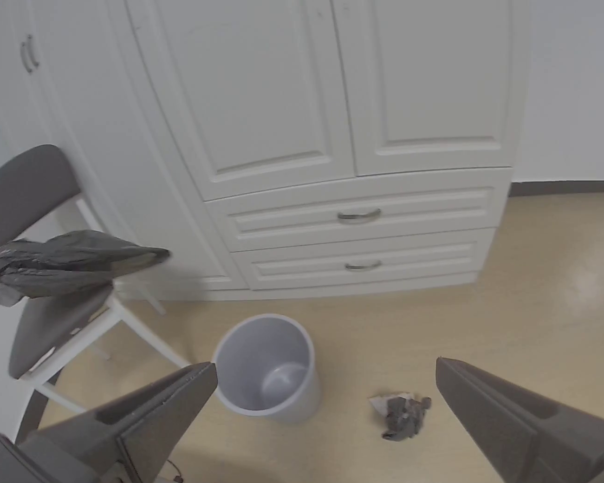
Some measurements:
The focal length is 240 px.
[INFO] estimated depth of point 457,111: 39.4 cm
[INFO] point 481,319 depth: 61.7 cm
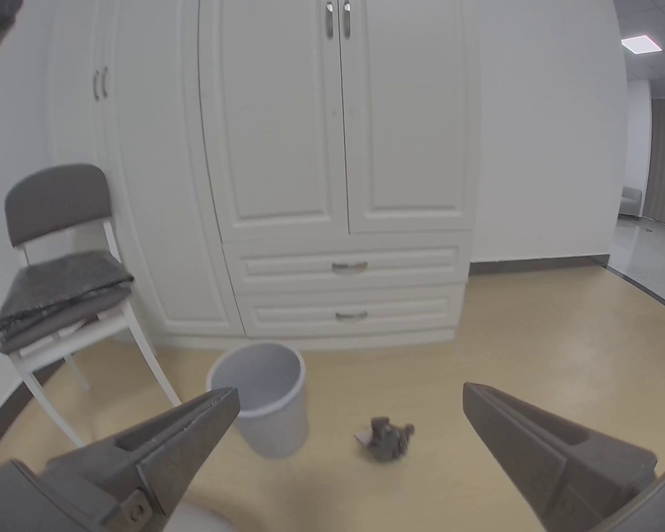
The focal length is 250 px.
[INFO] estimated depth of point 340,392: 72.1 cm
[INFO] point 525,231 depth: 123.1 cm
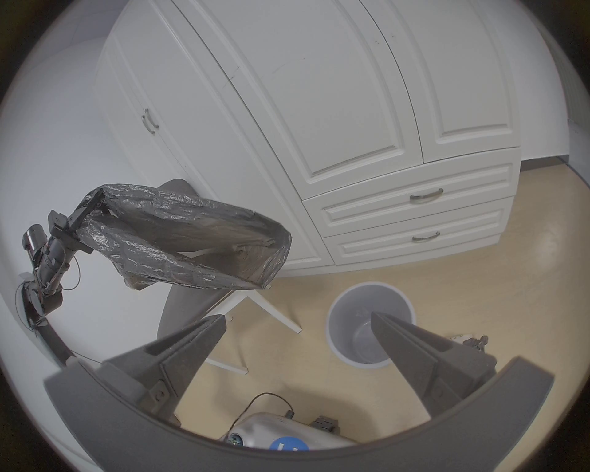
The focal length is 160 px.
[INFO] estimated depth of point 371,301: 45.7 cm
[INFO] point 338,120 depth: 34.2 cm
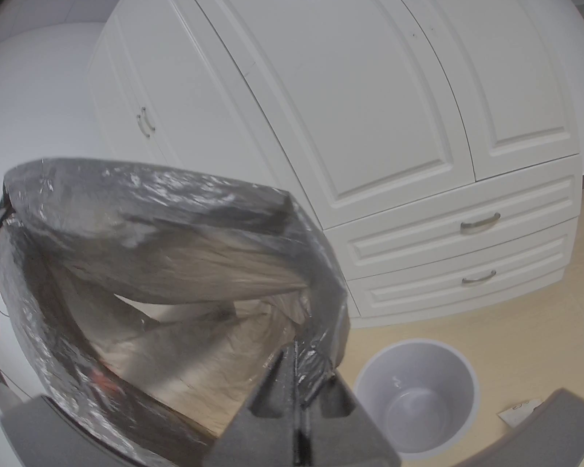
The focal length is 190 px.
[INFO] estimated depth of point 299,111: 38.3 cm
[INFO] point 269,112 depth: 40.4 cm
